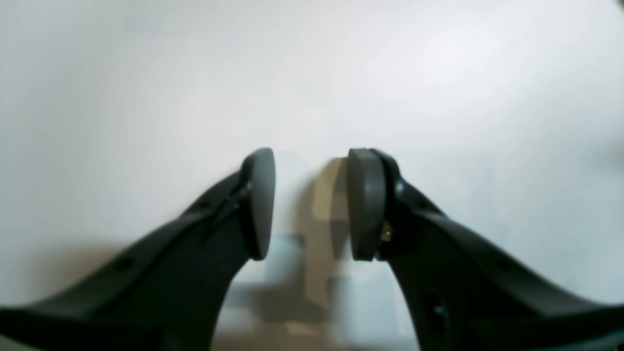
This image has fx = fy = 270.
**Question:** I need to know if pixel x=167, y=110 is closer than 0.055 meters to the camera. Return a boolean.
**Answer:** False

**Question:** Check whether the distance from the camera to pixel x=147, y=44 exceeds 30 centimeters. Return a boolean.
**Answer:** False

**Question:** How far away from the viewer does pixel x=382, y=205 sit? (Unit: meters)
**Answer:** 0.084 meters.

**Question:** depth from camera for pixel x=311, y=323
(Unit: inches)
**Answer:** 5.5 inches.

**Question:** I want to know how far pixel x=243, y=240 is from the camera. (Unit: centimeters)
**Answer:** 9.4 centimeters.

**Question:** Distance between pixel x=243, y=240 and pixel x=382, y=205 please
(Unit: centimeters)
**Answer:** 5.0 centimeters.

